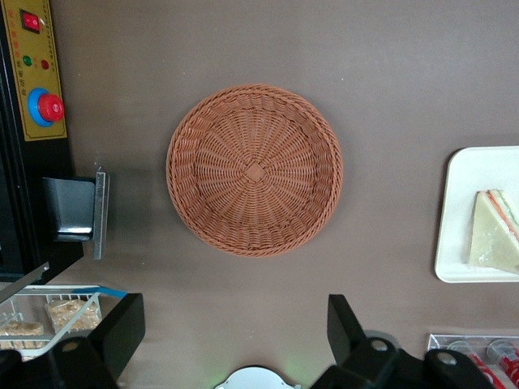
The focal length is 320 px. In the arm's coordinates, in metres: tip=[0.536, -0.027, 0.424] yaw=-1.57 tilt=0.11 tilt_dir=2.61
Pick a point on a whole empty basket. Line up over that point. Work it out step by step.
Whole empty basket: at (255, 169)
Spot straight below the gripper: (266, 168)
Gap right in the picture ~ -0.020 m
Gap up in the picture ~ -0.003 m
Picture right, in the arm's axes = (cos(yaw), sin(yaw)) = (cos(-1.57), sin(-1.57)) = (0.001, -1.000)
Picture up, in the arm's axes = (-sin(yaw), cos(yaw)) = (1.000, 0.001)
Move = gap right * picture right + gap up * picture up = -0.020 * (0.001, -1.000) + (-0.003) * (1.000, 0.001) = (-0.003, 0.020) m
Target = tip + move = (0.536, -0.027) + (-0.003, 0.020) = (0.533, -0.007) m
Distance to move = sqrt((-0.003)**2 + 0.020**2) = 0.02022 m
Lined up already (within 0.02 m)? 0.02022 >= 0.02, so no
